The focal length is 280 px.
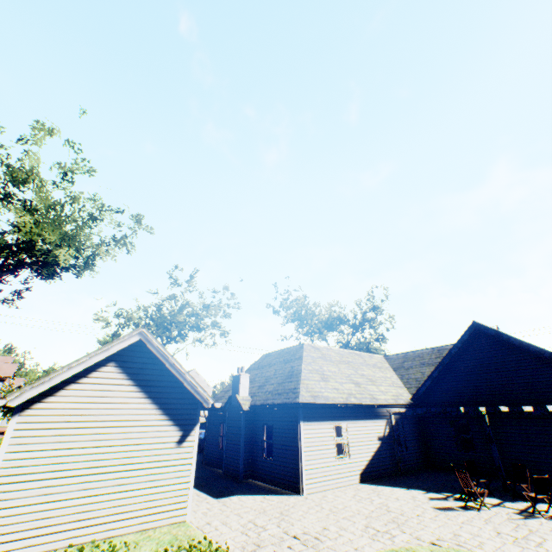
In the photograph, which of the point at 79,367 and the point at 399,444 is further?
the point at 399,444

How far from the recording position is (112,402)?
8.68 metres

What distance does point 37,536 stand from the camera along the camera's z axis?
268 inches

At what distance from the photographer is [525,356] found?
47.2 ft

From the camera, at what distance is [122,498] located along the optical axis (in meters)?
8.00

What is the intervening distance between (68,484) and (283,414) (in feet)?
28.2

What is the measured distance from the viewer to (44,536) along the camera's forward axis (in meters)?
6.88

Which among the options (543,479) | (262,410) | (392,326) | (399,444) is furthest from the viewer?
(392,326)

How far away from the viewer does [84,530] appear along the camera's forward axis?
7324 mm

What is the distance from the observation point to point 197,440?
9695 millimetres

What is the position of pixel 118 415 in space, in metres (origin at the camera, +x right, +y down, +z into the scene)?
(-4.93, 4.36, 8.65)

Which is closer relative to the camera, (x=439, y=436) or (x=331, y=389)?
(x=331, y=389)

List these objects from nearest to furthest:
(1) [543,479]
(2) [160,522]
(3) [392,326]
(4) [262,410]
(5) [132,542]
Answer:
(5) [132,542] < (2) [160,522] < (1) [543,479] < (4) [262,410] < (3) [392,326]

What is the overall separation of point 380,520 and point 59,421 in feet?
32.9

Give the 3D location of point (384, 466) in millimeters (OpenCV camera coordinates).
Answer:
(5699, 10013, 14531)

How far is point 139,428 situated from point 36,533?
116 inches

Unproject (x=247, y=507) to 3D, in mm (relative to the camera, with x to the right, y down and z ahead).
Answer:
(-1005, 8299, 9891)

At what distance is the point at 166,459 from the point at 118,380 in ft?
9.83

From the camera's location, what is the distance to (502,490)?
1177cm

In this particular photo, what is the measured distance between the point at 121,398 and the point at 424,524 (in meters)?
10.1

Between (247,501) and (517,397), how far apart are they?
14.3 m

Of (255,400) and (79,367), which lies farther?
(255,400)

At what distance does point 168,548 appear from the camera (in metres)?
6.77
